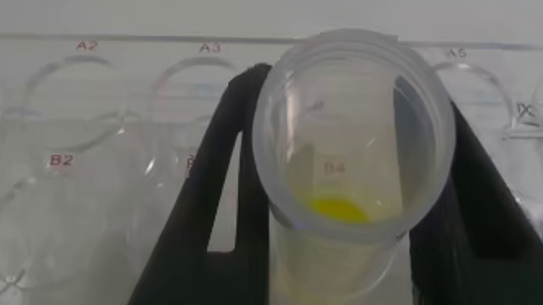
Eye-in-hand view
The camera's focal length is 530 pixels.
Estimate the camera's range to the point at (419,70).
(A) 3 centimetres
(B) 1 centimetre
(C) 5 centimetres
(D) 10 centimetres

D

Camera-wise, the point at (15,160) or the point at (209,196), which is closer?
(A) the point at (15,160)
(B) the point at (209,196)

B

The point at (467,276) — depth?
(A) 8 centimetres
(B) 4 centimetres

A

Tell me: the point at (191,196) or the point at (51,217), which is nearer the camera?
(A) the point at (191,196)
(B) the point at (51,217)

A

